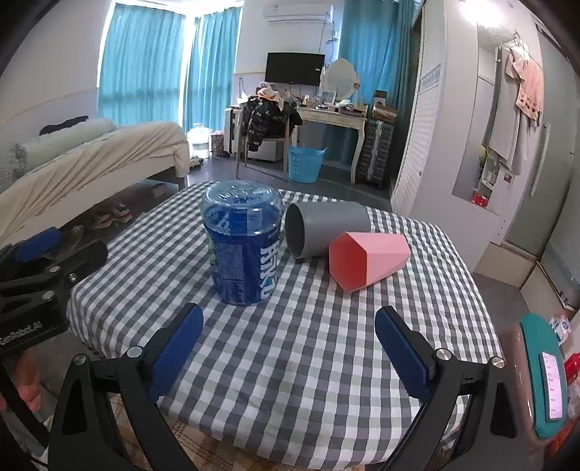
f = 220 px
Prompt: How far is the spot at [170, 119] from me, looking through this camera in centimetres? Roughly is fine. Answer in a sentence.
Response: The spot at [170, 119] sits about 280 cm away.

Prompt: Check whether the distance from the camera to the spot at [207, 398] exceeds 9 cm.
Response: Yes.

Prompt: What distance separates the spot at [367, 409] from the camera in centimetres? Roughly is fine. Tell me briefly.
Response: 13 cm from the camera.

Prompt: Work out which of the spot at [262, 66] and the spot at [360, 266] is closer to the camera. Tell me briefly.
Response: Looks like the spot at [360, 266].

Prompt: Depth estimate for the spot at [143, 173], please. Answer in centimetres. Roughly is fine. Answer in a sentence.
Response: I'd say 122 cm.

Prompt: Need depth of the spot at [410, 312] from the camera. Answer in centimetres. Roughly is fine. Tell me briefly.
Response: 23 cm or so.

